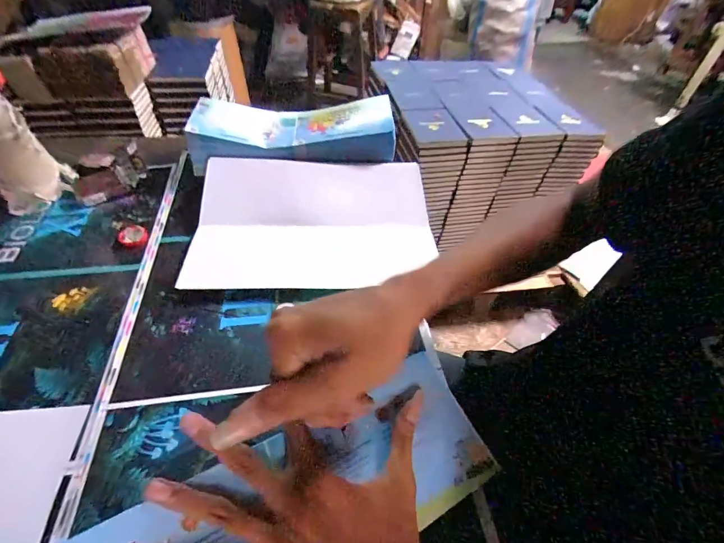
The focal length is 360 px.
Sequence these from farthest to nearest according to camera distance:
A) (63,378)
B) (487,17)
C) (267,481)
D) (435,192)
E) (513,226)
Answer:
(487,17)
(513,226)
(435,192)
(63,378)
(267,481)

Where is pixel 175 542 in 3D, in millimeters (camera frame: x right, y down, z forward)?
(-117, 170, 223)

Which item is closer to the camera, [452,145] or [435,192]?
[452,145]

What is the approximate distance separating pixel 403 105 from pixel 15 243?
43.20 inches

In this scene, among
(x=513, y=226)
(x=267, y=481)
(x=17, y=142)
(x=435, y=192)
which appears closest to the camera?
(x=267, y=481)

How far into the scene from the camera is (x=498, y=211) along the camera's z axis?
1.246 metres

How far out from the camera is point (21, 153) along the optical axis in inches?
15.84

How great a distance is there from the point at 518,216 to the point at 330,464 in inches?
47.74

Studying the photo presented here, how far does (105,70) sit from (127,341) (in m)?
1.281

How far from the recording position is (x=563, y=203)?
126.7 centimetres

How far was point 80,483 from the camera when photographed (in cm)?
28.1

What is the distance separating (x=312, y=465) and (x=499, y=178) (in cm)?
110.7

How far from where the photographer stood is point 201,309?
1.296 feet

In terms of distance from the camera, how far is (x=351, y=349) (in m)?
0.304

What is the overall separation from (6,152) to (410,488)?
53.7 centimetres

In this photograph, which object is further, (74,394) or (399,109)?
(399,109)

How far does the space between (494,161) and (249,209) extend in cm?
85.8

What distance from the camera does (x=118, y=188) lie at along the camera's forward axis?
1.707ft

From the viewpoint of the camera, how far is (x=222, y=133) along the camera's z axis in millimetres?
528

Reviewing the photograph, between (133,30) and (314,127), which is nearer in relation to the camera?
(314,127)

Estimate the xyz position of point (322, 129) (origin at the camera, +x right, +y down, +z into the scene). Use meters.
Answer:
(-0.061, -0.217, 0.543)

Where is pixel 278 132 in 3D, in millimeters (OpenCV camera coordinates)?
(-131, -219, 559)

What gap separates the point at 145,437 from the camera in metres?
0.306
